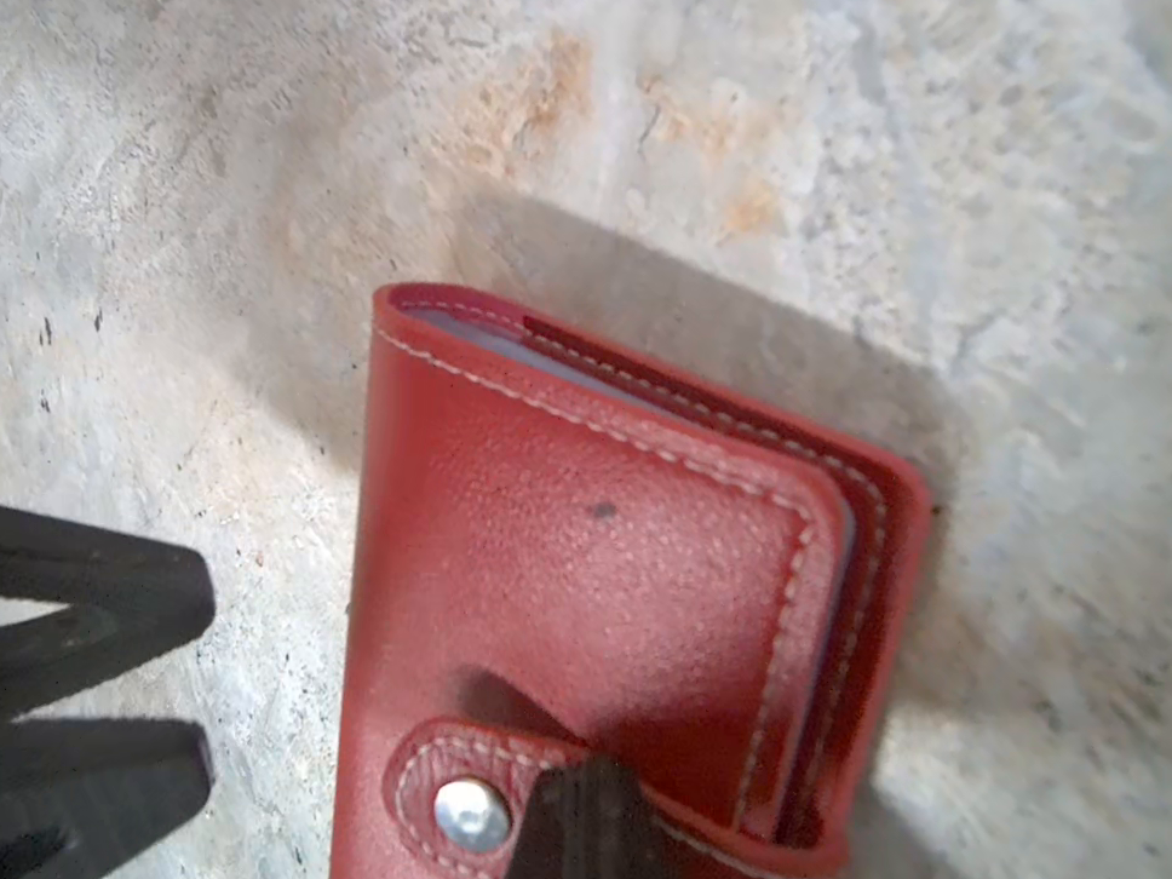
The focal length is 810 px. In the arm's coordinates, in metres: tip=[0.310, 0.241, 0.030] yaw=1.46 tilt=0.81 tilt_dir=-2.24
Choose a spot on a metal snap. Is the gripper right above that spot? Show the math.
Metal snap: at (472, 816)
Spot straight below the gripper: (671, 744)
Error right in the image ≈ -0.010 m
Error up in the image ≈ -0.001 m
Image right, in the arm's axes = (cos(yaw), sin(yaw)) = (cos(1.46), sin(1.46)) = (0.111, 0.994)
Image up, in the arm's axes = (-sin(yaw), cos(yaw)) = (-0.994, 0.111)
Move = error right × image right + error up × image up = -0.010 × (0.111, 0.994) + (-0.001) × (-0.994, 0.111) = (0.000, -0.010) m
Goal = tip + move = (0.310, 0.241) + (0.000, -0.010) = (0.310, 0.231) m
Distance to move = √(0.000² + (-0.010)²) = 0.010 m
Lined up (within 0.02 m)? 0.010 < 0.02, so yes
